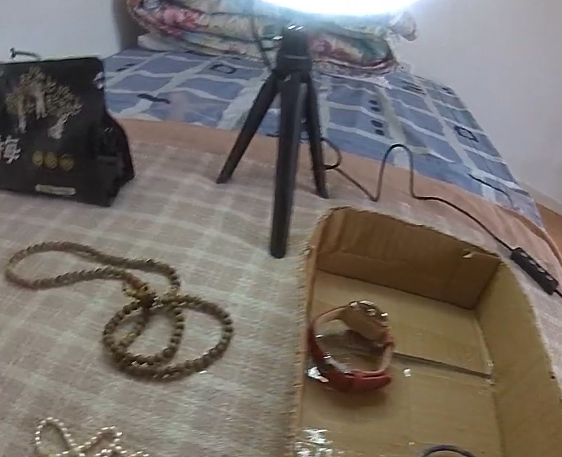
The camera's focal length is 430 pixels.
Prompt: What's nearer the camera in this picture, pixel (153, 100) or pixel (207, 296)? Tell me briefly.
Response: It looks like pixel (207, 296) is nearer.

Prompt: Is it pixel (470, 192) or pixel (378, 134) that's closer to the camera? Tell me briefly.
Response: The nearer one is pixel (470, 192).

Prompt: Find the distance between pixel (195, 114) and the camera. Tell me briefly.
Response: I'd say 26.9 inches.

